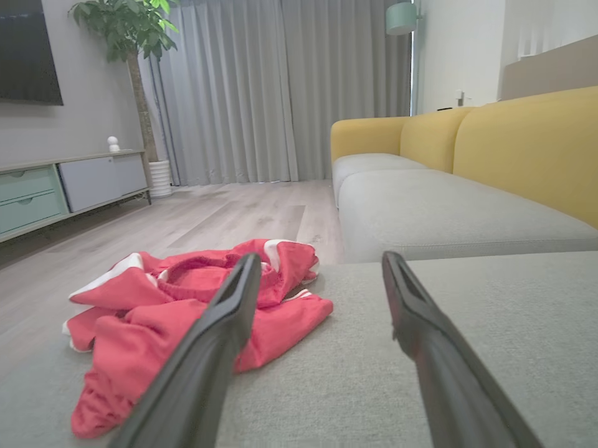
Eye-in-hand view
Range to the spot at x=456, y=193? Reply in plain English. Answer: Relative to the camera, the spot at x=456, y=193 sits at a depth of 95.6cm.
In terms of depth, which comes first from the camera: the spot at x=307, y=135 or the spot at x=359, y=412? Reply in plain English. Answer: Comparing the spot at x=307, y=135 with the spot at x=359, y=412, the nearer to the camera is the spot at x=359, y=412.
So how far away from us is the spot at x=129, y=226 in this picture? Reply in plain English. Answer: The spot at x=129, y=226 is at a depth of 224.5cm.
